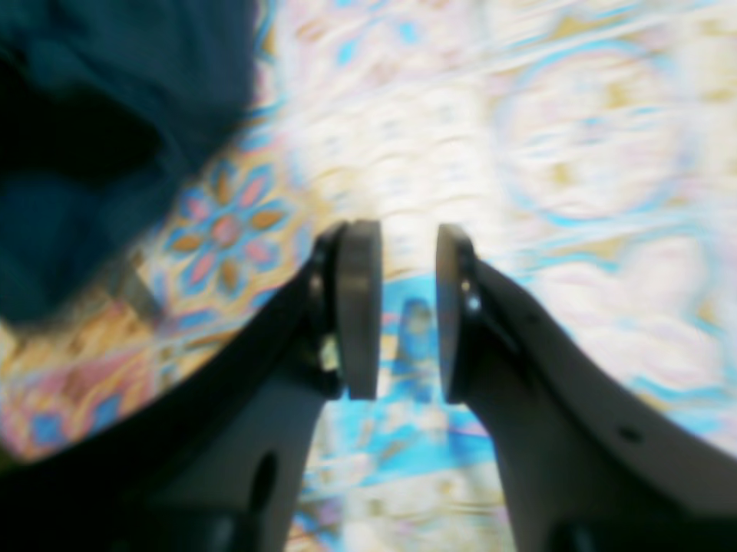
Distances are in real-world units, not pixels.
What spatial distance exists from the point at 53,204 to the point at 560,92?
26.4 centimetres

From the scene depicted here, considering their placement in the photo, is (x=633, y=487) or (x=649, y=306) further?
(x=649, y=306)

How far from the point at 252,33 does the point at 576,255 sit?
0.199 metres

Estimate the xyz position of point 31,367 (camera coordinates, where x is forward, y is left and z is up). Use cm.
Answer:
(23.7, 17.9, -4.9)

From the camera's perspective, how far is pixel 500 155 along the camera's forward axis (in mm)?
194

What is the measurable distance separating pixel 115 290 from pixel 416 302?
158 millimetres

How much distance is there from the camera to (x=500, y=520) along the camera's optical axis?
0.598 ft

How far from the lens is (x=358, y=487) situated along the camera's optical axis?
0.196m

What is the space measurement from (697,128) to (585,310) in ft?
0.314

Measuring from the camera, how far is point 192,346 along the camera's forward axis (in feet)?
0.716

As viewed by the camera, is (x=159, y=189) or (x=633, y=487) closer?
(x=633, y=487)

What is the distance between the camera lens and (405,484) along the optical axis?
192mm

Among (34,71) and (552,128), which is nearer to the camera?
(552,128)

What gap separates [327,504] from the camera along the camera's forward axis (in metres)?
0.198

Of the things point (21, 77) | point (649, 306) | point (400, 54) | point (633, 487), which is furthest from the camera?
point (21, 77)

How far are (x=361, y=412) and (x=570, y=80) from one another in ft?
0.603

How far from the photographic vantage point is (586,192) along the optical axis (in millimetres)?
185

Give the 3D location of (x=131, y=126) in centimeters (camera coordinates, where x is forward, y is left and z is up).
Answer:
(22.8, 12.2, 7.7)

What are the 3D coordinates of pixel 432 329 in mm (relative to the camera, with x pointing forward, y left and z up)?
(195, -30, -25)

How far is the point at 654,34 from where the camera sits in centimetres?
18.3

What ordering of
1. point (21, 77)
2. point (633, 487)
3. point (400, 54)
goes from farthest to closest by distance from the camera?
point (21, 77) → point (400, 54) → point (633, 487)

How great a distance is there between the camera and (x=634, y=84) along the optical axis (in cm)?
18.3

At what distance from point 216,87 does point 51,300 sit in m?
0.142
